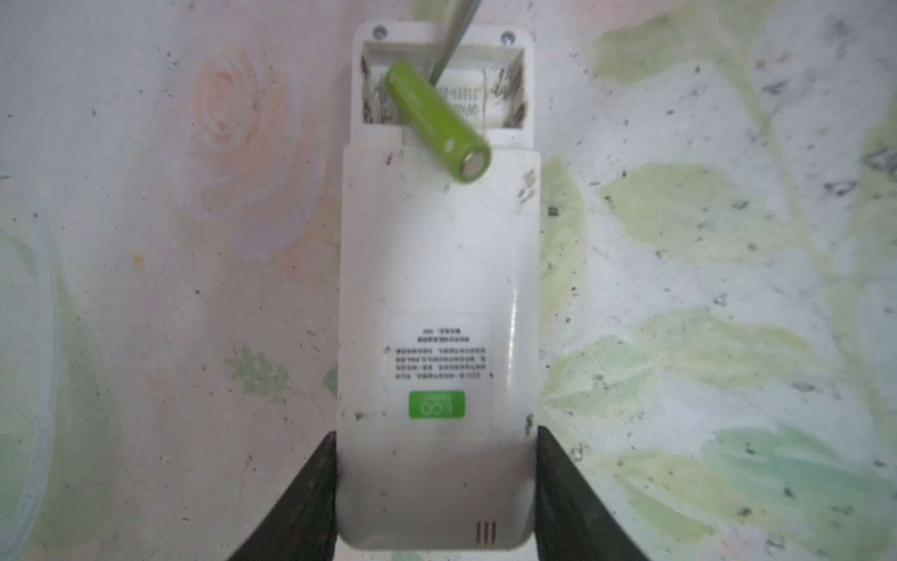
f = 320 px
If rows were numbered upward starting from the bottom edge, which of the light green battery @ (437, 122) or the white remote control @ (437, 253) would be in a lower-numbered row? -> the white remote control
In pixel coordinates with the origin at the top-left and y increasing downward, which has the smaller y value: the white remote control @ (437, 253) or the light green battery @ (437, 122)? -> the light green battery
